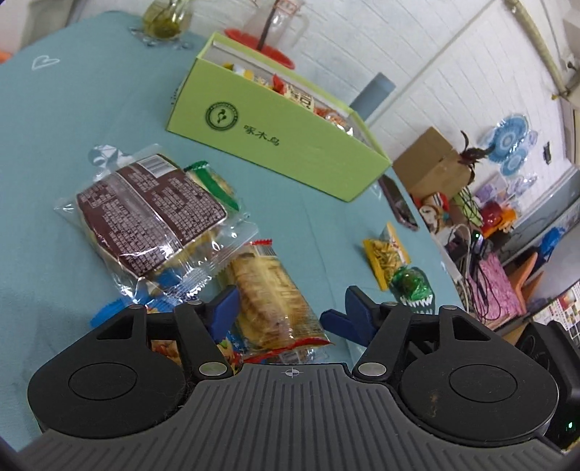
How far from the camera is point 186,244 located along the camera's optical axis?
0.498 ft

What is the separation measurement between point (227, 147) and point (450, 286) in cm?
48.6

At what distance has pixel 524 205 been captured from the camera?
1515mm

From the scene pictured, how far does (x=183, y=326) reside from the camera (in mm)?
78

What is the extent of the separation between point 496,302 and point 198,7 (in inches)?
67.14

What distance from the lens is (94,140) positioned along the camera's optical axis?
0.619ft

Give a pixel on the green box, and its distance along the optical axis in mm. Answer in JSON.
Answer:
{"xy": [275, 144], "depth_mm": 300}

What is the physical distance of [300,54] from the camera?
2.069 feet

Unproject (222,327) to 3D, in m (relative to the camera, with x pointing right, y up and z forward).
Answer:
(-0.031, -0.042, 0.106)

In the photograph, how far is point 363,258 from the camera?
33.7 cm

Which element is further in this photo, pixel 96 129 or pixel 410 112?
pixel 410 112

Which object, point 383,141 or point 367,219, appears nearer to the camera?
point 367,219

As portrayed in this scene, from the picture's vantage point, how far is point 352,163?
339 millimetres

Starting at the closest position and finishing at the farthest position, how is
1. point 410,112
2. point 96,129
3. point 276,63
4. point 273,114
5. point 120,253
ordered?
1. point 120,253
2. point 96,129
3. point 273,114
4. point 276,63
5. point 410,112

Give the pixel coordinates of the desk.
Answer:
[54,144]

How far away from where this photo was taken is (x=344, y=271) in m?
0.297

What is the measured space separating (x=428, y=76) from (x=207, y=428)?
978 millimetres

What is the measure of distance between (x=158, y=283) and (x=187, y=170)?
0.122 meters

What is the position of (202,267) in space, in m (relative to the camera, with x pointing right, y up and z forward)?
(-0.056, -0.025, 0.155)
